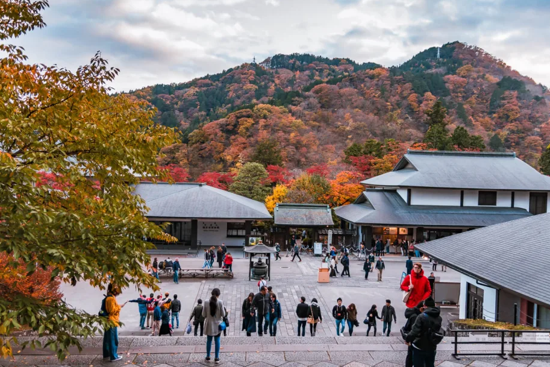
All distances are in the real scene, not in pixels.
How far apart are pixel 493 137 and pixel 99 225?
217ft

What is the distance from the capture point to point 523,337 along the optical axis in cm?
795

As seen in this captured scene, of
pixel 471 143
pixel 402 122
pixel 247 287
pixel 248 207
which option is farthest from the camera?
pixel 402 122

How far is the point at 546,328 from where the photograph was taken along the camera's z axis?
11211 mm

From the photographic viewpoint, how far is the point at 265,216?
28.9m

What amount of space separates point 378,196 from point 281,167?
47.9ft

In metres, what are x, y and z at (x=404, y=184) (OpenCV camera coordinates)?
(10.58, 0.10, 31.99)

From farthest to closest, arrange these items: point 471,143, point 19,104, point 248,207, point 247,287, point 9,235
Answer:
1. point 471,143
2. point 248,207
3. point 247,287
4. point 19,104
5. point 9,235

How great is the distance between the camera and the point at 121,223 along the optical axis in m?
5.58

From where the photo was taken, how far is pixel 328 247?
101 feet

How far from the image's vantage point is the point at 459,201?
33062 mm

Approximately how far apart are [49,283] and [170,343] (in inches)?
260

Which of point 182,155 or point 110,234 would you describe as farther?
point 182,155

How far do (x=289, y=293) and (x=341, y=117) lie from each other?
5667 centimetres

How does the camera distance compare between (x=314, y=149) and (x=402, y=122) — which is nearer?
(x=314, y=149)

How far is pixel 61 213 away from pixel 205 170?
165 feet

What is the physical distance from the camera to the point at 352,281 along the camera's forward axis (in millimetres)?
21314

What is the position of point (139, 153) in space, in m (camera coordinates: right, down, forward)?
(-2.14, -0.48, 6.18)

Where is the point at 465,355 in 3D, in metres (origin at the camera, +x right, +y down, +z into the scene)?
(3.77, 3.40, 7.71)

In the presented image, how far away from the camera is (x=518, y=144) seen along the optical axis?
6309cm

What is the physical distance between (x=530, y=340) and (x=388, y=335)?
5.57 meters

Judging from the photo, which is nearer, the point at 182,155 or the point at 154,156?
the point at 154,156

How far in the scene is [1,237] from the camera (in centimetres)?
454
